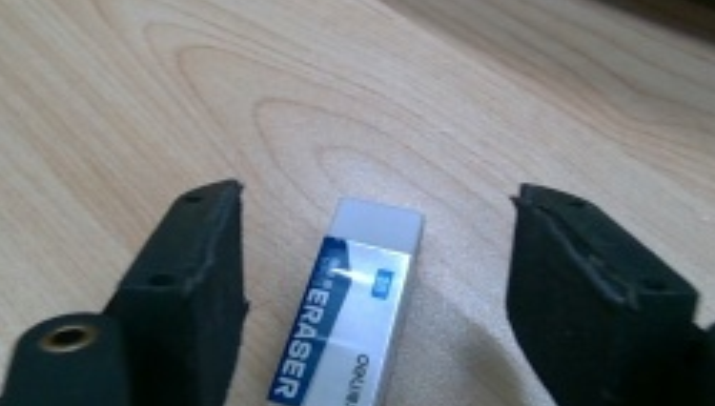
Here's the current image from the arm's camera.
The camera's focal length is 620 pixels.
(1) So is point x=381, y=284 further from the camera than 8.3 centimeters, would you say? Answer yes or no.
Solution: yes
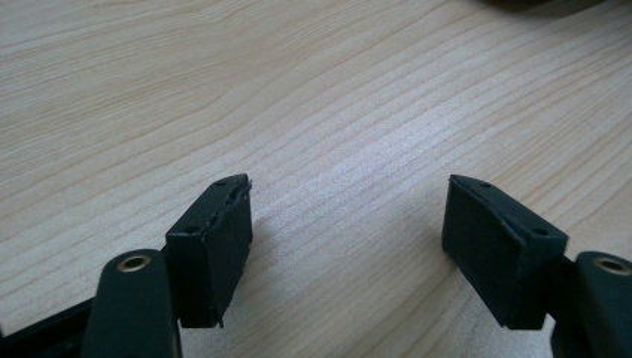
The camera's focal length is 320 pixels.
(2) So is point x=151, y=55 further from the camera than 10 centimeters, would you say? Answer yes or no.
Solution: yes
